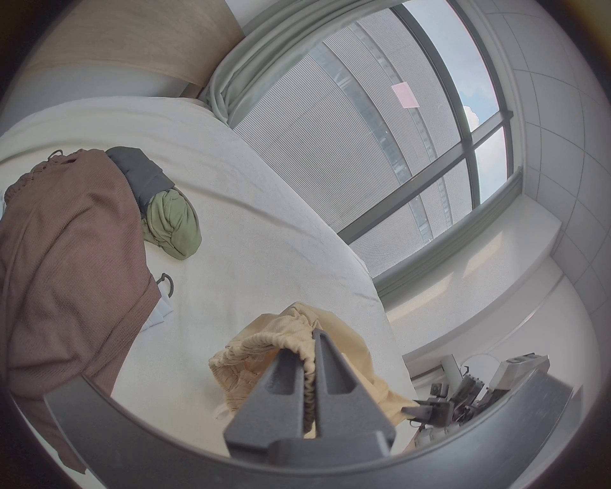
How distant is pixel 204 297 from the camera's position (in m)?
0.241

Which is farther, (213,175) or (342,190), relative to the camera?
(342,190)

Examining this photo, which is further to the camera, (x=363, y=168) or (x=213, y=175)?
(x=363, y=168)

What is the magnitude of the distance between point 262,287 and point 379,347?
0.680 metres

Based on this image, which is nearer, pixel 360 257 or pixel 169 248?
pixel 169 248

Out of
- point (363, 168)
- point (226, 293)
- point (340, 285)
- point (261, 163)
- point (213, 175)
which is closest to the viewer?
point (226, 293)

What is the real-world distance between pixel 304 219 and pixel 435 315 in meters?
1.865

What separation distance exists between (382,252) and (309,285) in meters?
1.408

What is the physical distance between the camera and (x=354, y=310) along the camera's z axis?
0.704 m

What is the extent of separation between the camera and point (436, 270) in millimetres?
1734

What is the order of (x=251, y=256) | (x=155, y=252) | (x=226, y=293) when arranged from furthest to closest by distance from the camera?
1. (x=251, y=256)
2. (x=226, y=293)
3. (x=155, y=252)

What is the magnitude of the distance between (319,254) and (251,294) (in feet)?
1.565

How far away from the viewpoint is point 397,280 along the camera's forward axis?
5.821 feet

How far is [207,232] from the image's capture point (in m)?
0.320

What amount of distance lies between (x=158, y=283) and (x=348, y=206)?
56.80 inches

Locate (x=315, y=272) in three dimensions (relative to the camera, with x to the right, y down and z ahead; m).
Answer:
(0.041, 0.106, 0.623)

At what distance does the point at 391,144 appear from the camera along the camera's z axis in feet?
3.668

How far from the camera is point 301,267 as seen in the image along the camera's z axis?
0.556 metres

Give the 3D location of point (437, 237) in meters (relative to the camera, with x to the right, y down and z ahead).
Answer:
(1.486, -0.083, 1.555)

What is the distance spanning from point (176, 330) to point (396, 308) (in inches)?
88.83

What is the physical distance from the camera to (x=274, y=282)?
0.407 m

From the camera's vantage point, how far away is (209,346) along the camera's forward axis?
199 mm

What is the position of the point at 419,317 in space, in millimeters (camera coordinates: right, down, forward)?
(1351, 861, 1606)
